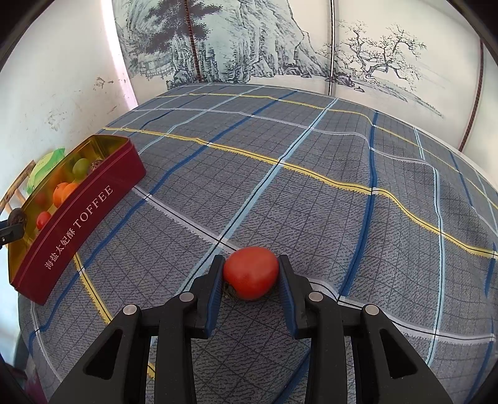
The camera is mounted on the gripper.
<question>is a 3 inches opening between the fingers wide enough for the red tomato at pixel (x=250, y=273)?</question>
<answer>yep</answer>
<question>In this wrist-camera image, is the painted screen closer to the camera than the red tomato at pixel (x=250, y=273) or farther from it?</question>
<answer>farther</answer>
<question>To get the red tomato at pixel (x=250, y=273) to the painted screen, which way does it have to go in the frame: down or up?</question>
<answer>up</answer>
